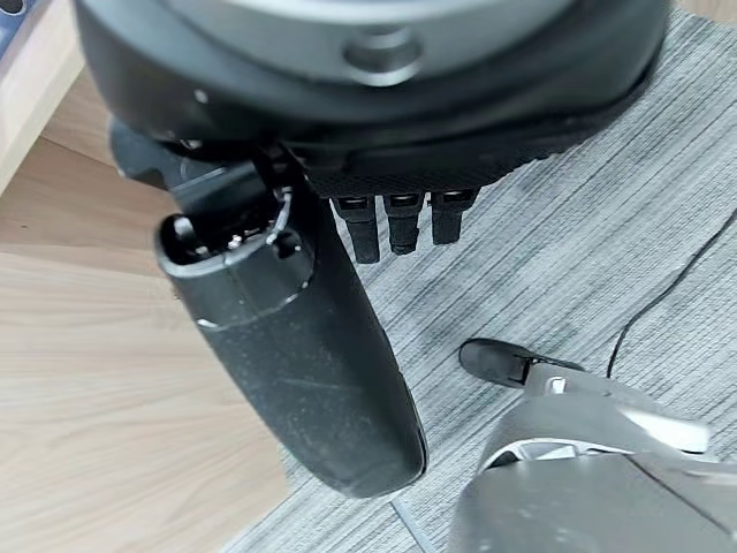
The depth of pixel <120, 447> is forty-three centimetres.
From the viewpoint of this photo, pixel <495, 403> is fifty-seven centimetres away.
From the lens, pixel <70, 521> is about thirty-five centimetres away.
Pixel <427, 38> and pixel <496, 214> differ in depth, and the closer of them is pixel <427, 38>.
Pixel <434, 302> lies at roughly sixty-two centimetres from the camera.
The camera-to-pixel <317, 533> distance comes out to sixty-five centimetres.
